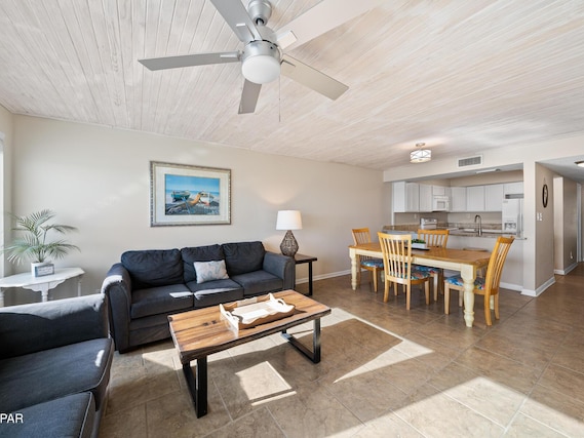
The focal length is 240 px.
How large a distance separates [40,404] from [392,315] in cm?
317

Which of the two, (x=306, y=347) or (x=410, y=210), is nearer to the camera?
(x=306, y=347)

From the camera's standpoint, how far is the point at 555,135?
11.4 feet

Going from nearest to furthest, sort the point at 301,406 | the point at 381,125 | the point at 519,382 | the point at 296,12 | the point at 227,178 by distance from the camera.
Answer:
1. the point at 296,12
2. the point at 301,406
3. the point at 519,382
4. the point at 381,125
5. the point at 227,178

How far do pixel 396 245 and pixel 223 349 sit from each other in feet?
8.56

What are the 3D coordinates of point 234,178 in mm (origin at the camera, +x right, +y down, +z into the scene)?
(-921, -633, 3791)

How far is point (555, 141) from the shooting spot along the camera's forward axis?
3.58m

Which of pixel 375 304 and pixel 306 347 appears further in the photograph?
pixel 375 304

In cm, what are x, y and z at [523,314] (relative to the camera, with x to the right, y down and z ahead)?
(284, 118, 317)

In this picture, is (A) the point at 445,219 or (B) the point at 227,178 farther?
(A) the point at 445,219

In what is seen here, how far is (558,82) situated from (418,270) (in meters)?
2.40

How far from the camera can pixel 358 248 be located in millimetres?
4006

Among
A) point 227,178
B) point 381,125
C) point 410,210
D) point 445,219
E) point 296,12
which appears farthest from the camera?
point 445,219

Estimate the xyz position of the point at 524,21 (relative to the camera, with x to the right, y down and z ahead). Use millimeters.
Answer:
(1300, -1112, 1446)

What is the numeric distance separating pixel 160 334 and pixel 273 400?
1.36 m

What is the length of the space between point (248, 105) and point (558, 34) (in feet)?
6.40

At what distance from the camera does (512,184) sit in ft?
19.1

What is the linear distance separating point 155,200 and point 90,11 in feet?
7.25

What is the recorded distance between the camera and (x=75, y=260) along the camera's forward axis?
2685 millimetres

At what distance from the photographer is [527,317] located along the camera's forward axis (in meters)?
3.08

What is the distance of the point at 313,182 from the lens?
4716mm

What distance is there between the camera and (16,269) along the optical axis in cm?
239

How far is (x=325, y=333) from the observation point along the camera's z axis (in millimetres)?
2612
